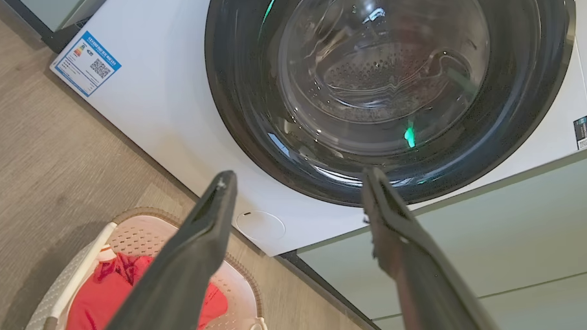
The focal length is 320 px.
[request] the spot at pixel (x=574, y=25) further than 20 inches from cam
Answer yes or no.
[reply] No
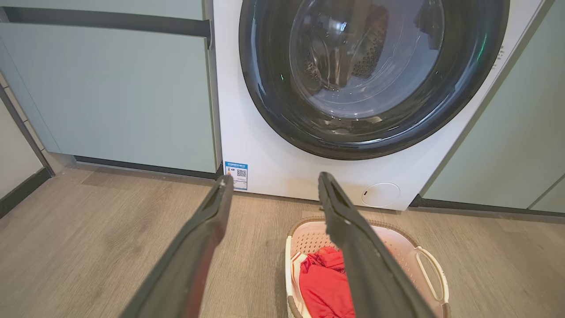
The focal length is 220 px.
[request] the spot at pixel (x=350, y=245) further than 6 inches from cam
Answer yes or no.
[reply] No
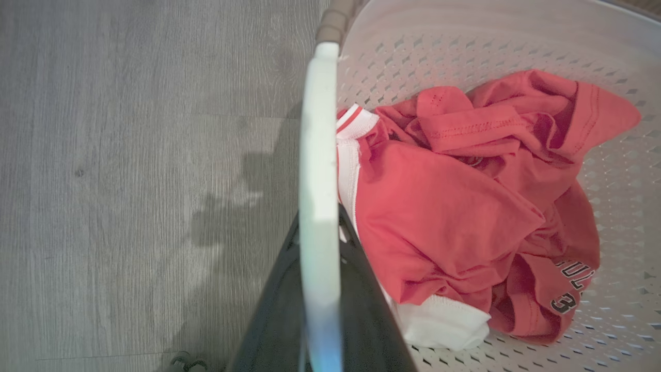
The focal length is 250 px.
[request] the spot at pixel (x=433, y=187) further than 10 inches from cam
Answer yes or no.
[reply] No
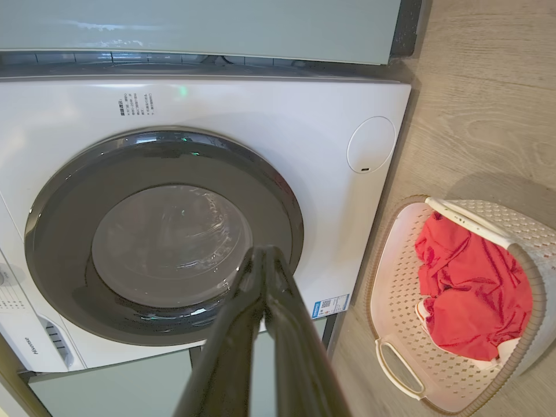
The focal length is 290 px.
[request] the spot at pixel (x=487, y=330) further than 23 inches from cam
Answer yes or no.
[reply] No
